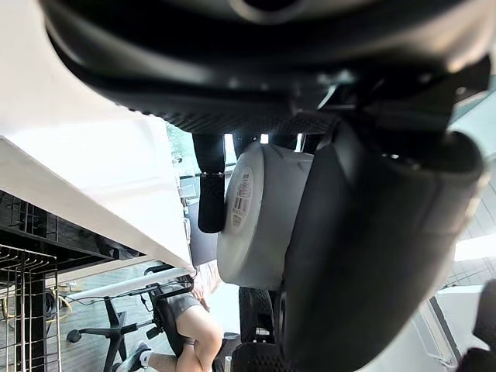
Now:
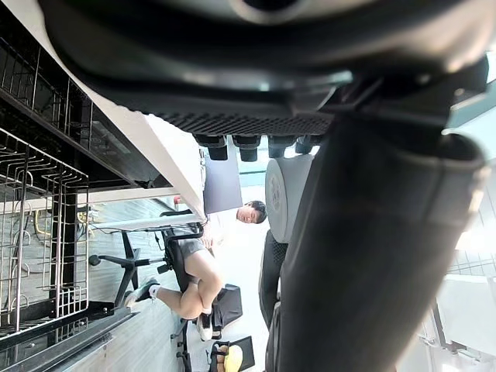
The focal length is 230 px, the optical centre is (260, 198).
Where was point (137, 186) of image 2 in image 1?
[111, 259]
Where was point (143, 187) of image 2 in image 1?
[118, 259]
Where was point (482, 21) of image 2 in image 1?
on the gripper
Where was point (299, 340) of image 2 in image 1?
on the gripper
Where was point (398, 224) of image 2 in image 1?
on the gripper
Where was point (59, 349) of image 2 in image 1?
out of view
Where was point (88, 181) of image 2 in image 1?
[57, 263]
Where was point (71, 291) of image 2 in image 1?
out of view
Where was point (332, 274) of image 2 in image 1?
on the gripper
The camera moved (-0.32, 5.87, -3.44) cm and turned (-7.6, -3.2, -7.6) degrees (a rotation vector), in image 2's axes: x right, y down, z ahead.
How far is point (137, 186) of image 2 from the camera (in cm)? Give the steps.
Match in image 1: (111, 259)
Lens distortion: small
Corrected for the turn = (111, 259) rotated by (7.6, 3.2, 7.6) degrees = (127, 208)
Shift in y = 208 − 186 = 22 px
Pixels from centre = 208 − 198 = 10 px
Depth = (focal length × move down − pixels from centre × move ahead) / shift = (230 × 5.87 − 10 × (-3.44)) / 22 = (1350.1 − (-34.4)) / 22 = 1384.5 / 22 = 62.9 cm
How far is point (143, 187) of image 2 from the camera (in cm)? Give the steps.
Match in image 1: (118, 259)
Lens distortion: small
Corrected for the turn = (118, 259) rotated by (7.6, 3.2, 7.6) degrees = (133, 209)
Shift in y = 209 − 187 = 22 px
Pixels from centre = 209 − 198 = 11 px
Depth = (focal length × move down − pixels from centre × move ahead) / shift = (230 × 5.87 − 11 × (-3.44)) / 22 = (1350.1 − (-37.84)) / 22 = 1387.94 / 22 = 63.1 cm
